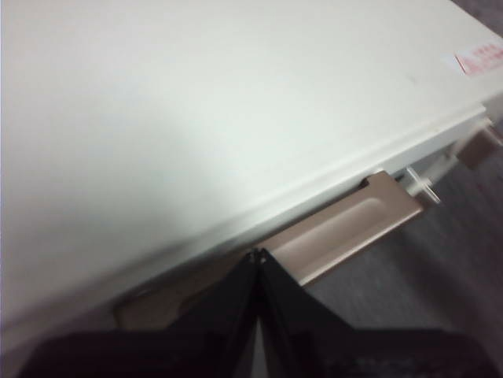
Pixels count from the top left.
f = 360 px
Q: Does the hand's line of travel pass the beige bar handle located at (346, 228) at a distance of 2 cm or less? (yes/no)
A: No
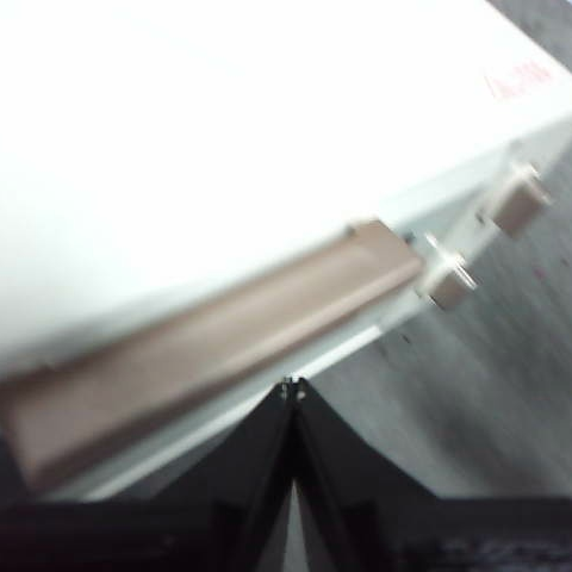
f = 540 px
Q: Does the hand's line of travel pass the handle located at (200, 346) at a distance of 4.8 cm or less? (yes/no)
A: Yes
